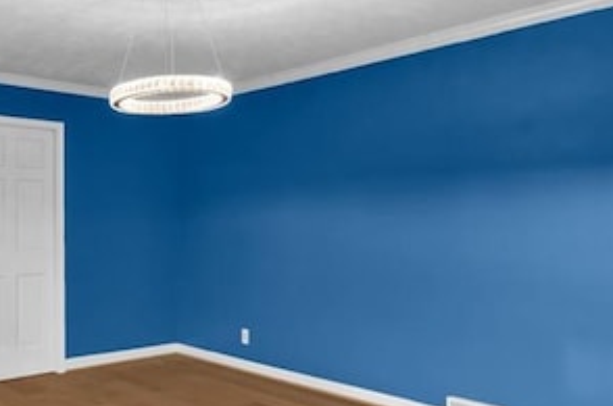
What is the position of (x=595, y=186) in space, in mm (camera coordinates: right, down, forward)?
(1606, -86, 3682)

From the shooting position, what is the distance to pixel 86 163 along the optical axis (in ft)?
18.7

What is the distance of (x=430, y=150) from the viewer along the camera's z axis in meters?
4.43

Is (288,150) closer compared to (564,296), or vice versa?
(564,296)

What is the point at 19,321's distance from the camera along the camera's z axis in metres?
5.30

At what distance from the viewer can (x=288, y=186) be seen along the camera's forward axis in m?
5.38

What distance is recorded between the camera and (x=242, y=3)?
366 centimetres

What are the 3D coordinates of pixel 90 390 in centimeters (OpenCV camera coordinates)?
(-173, 150, 487)

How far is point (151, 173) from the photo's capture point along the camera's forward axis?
20.2 ft

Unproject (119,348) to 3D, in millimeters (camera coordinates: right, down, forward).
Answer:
(-1790, 1398, 5865)

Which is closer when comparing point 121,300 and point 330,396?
point 330,396

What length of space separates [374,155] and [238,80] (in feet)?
5.32

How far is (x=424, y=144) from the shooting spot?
14.7 feet

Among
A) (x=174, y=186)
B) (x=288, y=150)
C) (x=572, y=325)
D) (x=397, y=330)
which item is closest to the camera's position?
(x=572, y=325)

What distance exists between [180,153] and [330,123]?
1980mm

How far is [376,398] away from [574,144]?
2.24 meters

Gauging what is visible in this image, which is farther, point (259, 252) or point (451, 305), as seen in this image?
point (259, 252)

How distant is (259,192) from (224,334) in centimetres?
140

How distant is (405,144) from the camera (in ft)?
15.0

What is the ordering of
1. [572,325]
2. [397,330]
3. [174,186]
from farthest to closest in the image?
1. [174,186]
2. [397,330]
3. [572,325]

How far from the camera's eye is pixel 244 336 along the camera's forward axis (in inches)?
224

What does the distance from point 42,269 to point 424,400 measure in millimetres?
3421

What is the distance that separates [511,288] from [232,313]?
2.70 m
